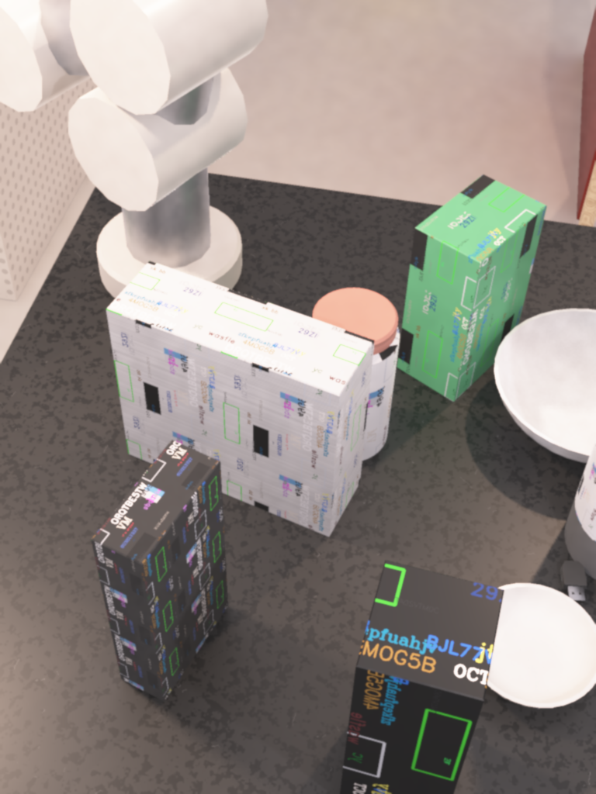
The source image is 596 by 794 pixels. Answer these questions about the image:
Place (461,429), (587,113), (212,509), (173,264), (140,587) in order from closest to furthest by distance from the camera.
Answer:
(140,587), (212,509), (461,429), (173,264), (587,113)

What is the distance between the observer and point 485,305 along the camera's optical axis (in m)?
0.886

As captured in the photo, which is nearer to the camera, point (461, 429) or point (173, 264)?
point (461, 429)

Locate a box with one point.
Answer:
(419, 682)

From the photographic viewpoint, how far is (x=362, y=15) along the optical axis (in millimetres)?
2948

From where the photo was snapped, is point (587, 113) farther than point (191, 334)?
Yes

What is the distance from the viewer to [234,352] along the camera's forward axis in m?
0.751

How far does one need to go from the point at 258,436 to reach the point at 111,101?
30.2 cm

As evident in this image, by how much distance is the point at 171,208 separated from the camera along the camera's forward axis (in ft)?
3.140

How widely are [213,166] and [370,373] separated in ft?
5.851

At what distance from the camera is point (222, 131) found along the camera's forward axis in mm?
927

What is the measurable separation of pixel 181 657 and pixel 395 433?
28.3cm

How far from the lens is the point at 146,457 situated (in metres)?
0.894

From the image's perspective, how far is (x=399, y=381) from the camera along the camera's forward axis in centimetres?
96.6

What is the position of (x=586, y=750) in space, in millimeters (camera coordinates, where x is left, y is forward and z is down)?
(-198, 739, 243)

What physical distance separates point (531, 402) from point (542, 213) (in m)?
0.168

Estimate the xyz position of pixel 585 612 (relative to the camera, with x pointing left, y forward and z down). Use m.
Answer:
(-0.209, 0.782, 0.156)

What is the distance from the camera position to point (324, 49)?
282.6 centimetres
